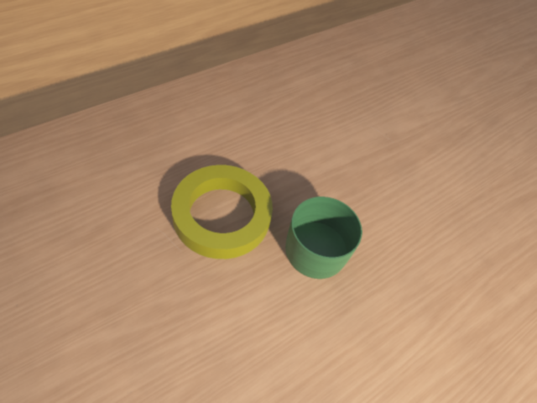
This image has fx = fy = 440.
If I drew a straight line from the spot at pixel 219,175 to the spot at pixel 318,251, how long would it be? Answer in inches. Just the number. 5.8
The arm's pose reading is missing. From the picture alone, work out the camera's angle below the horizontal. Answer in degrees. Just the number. 55
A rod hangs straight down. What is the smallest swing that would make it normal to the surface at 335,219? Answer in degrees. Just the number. 88
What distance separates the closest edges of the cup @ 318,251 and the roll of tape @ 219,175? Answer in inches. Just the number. 0.9
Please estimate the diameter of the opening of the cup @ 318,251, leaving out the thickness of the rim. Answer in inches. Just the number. 2.9
